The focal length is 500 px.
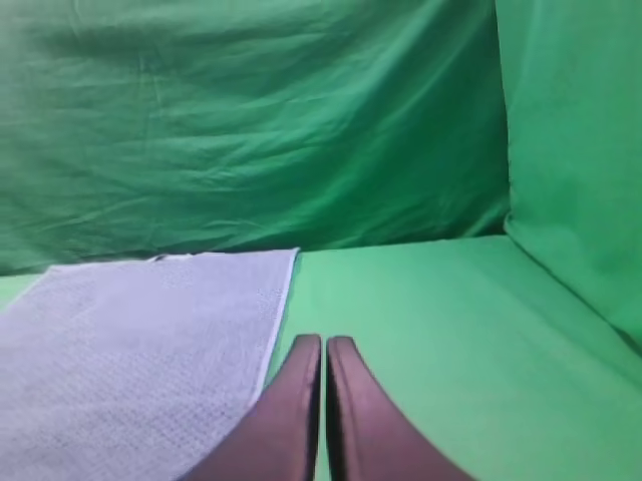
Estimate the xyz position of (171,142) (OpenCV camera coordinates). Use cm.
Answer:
(-22.0, -12.7, 73.6)

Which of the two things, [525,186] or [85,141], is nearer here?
[525,186]

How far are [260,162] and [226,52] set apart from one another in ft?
0.516

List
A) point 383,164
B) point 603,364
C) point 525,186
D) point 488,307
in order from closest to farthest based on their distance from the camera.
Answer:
point 603,364 → point 488,307 → point 525,186 → point 383,164

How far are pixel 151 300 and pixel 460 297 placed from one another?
15.08 inches

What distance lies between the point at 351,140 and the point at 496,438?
0.451 meters

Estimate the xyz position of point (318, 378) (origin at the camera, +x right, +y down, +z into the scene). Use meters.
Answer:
(0.000, 0.030, 0.100)

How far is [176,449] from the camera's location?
385mm

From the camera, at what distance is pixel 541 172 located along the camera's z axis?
0.583m

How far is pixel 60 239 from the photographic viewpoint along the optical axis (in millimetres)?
808

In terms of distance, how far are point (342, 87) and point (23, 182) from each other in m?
0.517

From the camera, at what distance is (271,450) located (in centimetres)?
7.3

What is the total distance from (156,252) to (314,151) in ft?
1.002

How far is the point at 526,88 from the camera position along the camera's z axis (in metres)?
0.590

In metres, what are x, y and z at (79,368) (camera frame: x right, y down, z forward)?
(-0.245, 0.143, 0.511)

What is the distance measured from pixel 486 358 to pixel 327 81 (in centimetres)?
42.0

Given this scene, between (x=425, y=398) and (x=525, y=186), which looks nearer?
(x=425, y=398)

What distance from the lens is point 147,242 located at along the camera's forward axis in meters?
0.795

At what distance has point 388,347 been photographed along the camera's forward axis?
1.567ft

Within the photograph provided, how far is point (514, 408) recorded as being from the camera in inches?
15.05

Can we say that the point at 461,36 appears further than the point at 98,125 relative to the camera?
No

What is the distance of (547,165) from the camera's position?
1.851ft

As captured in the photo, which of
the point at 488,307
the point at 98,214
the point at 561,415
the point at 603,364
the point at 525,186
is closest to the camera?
the point at 561,415
